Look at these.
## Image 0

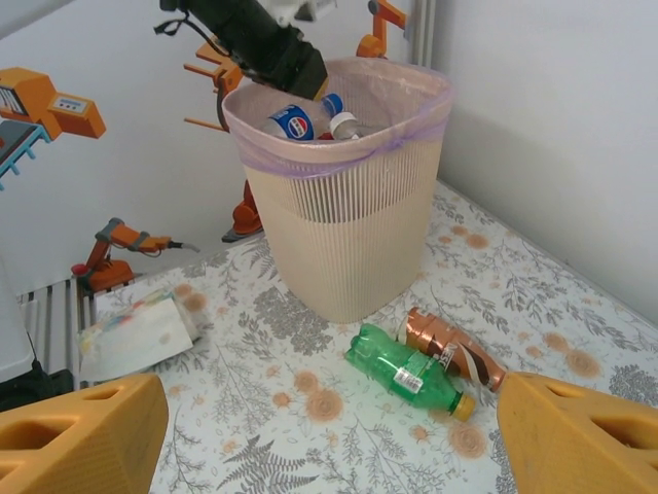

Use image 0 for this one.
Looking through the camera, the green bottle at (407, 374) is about 18.5 inches away.
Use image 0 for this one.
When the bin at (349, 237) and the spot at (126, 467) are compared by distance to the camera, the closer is the spot at (126, 467).
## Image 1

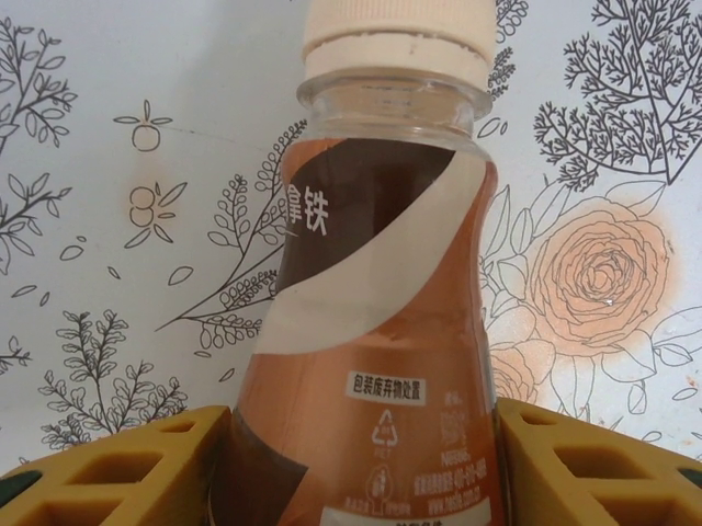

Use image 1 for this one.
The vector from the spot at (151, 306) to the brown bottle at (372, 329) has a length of 2.3 inches.
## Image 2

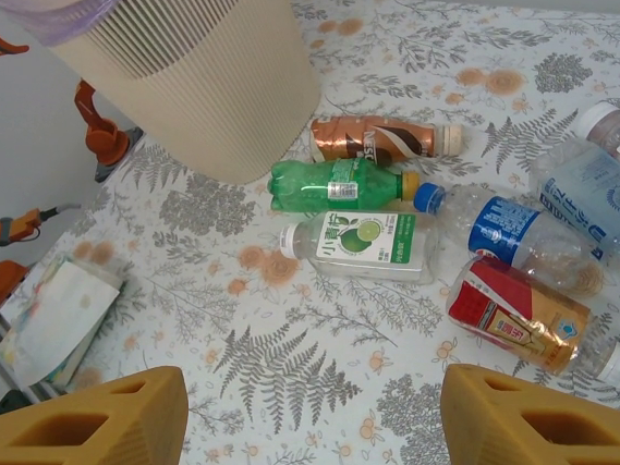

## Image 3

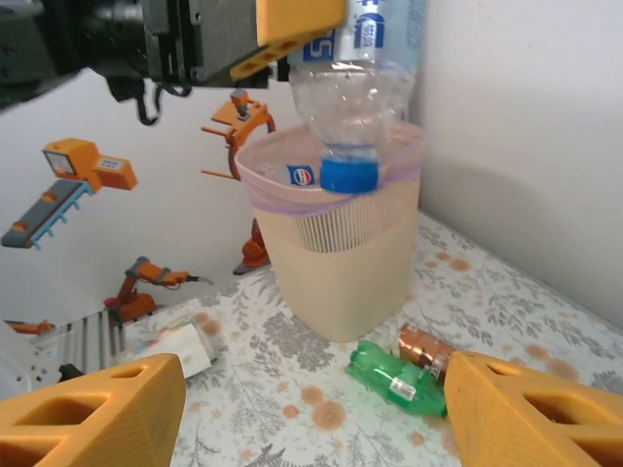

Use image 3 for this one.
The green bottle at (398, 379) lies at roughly 19.8 inches from the camera.
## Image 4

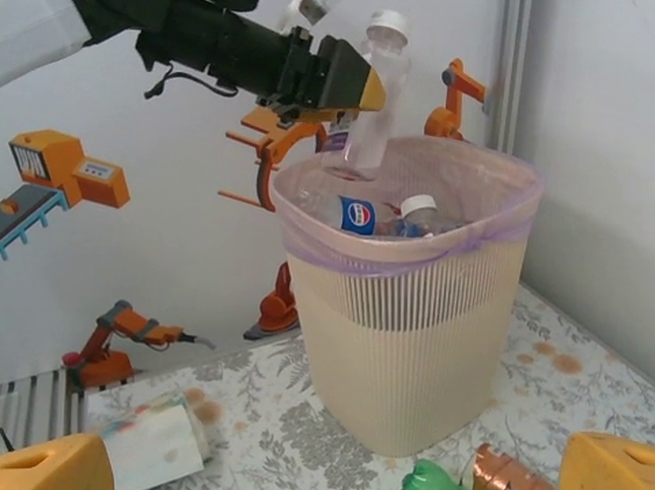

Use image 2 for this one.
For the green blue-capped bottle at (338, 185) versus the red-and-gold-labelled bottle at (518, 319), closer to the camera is the red-and-gold-labelled bottle.
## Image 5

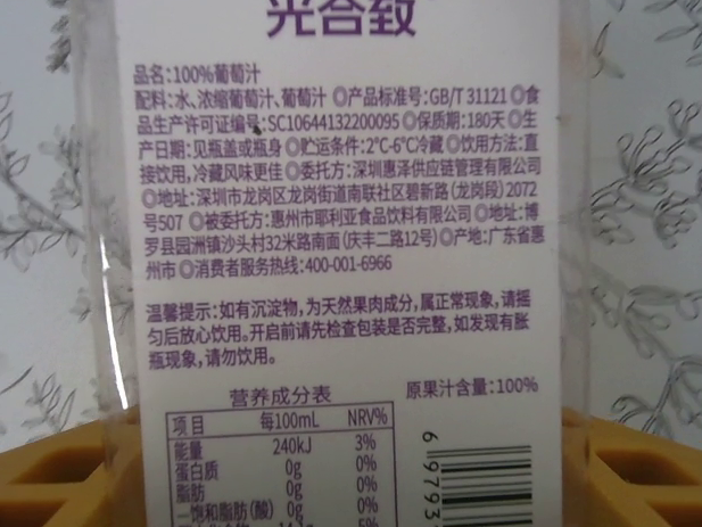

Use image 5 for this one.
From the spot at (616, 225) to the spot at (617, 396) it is 1.5 inches.
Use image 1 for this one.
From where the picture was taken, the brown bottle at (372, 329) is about 2.6 inches away.
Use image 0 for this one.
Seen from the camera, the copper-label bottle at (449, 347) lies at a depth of 19.6 inches.
